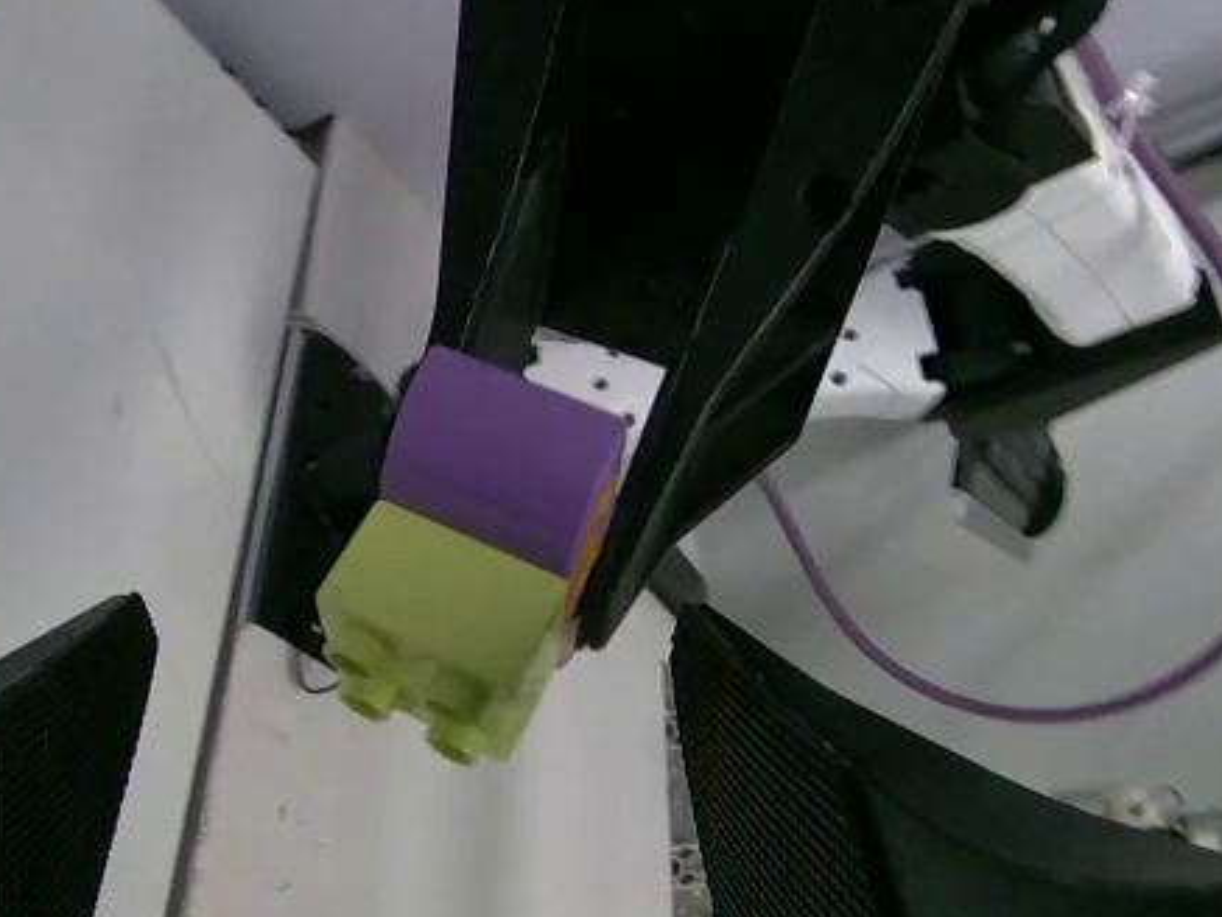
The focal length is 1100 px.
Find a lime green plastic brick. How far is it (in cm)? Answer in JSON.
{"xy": [448, 622], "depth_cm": 15.6}
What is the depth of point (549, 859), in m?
0.740
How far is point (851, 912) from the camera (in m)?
0.084
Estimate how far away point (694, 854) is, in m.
0.925
